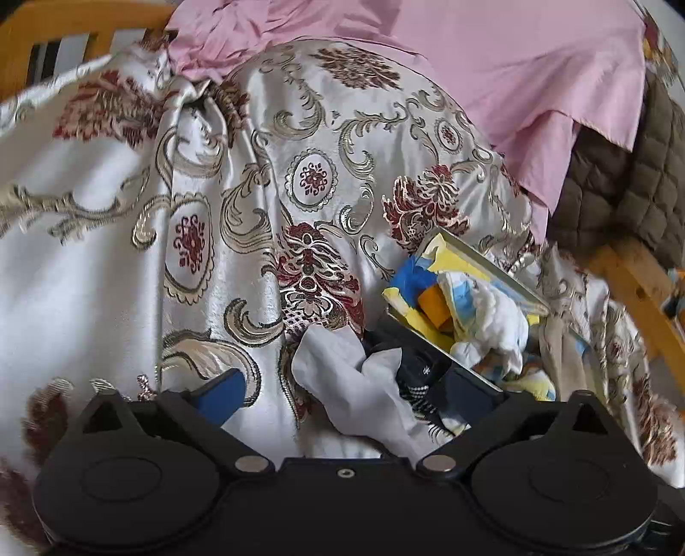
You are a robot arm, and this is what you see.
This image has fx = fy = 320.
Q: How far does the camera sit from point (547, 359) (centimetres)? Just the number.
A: 25.0
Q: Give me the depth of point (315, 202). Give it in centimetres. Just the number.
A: 35.7
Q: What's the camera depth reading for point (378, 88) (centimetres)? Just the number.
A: 43.0
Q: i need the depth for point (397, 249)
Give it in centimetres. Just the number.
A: 43.3
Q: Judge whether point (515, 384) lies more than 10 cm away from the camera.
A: yes
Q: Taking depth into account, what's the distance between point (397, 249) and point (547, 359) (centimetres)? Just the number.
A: 24.8
